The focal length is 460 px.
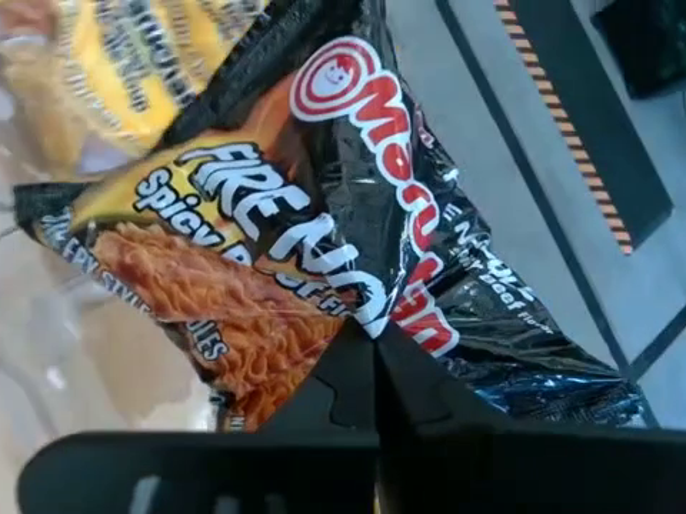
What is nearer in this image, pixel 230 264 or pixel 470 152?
pixel 230 264

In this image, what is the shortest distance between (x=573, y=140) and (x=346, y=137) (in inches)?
77.93

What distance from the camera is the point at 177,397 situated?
0.292 meters

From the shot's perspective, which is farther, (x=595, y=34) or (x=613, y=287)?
(x=595, y=34)

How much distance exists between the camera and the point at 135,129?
24.7cm

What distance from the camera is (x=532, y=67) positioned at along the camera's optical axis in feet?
5.878

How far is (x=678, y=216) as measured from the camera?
209.9cm

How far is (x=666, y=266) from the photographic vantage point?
199.2cm

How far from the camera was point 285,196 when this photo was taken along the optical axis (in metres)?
0.105

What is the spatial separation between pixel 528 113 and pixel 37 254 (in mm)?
1810

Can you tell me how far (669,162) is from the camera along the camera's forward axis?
84.55 inches

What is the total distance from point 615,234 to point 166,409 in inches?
77.58

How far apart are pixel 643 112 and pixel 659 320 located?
3.044 ft

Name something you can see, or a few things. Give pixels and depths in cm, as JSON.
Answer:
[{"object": "dark spicy packet", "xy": [325, 271], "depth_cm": 10.4}]

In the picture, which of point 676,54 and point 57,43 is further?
point 676,54

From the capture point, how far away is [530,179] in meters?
1.714

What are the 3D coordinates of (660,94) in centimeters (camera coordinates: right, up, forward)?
(134.4, 68.8, 202.1)

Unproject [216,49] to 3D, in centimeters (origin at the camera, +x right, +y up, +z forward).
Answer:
(-7.8, 12.7, 27.9)
